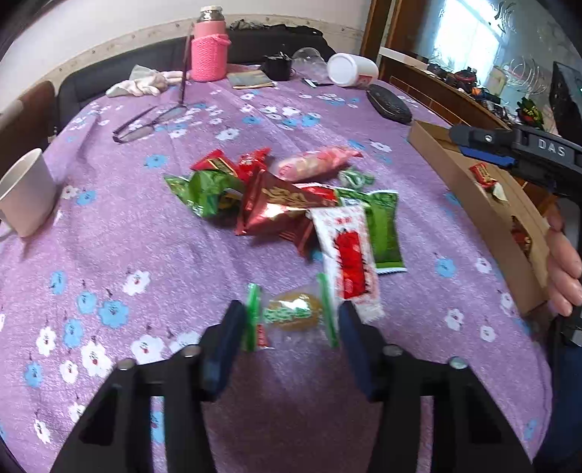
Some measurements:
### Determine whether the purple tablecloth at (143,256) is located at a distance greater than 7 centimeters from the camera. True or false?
True.

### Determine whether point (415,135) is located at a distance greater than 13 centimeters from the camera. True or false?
True.

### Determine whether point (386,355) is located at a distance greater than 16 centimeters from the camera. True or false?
False.

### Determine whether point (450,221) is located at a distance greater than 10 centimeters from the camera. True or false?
True.

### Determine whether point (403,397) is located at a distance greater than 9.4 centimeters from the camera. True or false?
False.

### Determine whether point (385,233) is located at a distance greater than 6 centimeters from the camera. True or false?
True.

